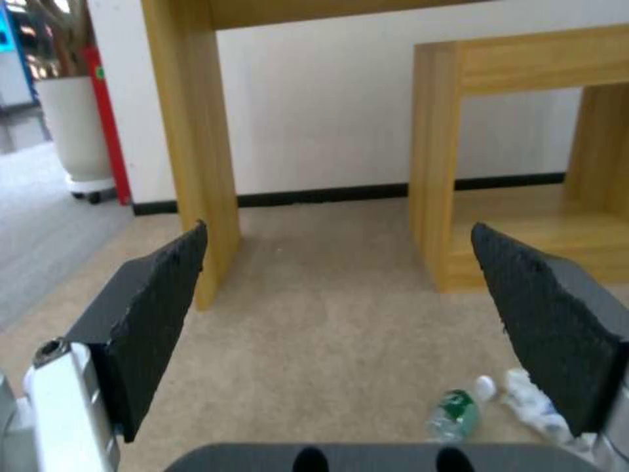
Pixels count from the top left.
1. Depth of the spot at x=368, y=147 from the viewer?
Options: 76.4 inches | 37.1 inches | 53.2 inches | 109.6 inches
53.2 inches
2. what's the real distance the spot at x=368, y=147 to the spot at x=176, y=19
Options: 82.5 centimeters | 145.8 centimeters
82.5 centimeters
